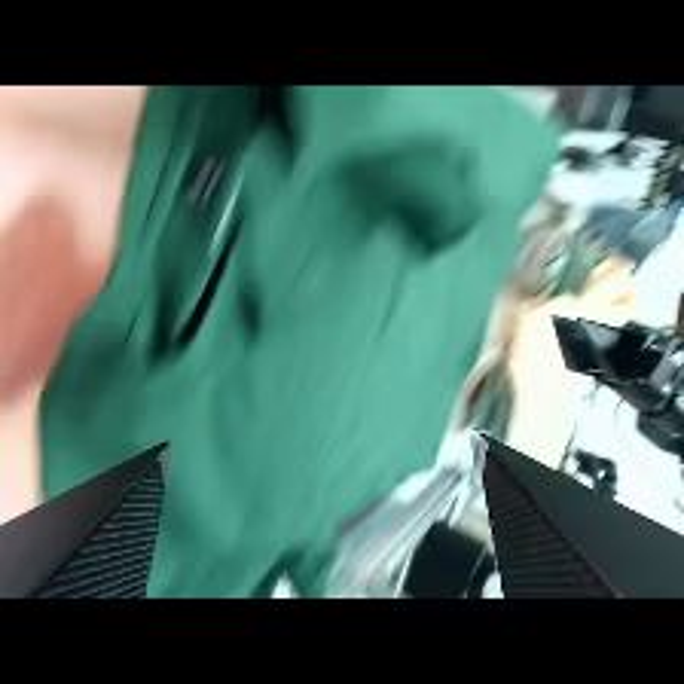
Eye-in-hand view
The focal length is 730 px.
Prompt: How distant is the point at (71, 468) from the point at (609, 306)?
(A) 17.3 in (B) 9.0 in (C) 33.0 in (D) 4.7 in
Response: C

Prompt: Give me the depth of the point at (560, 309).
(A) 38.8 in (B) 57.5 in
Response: A

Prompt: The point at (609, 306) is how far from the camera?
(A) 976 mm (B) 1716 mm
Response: A

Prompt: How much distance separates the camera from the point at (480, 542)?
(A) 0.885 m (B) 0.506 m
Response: A

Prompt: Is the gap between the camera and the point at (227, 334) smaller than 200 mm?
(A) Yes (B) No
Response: B

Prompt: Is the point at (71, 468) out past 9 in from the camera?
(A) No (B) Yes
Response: B

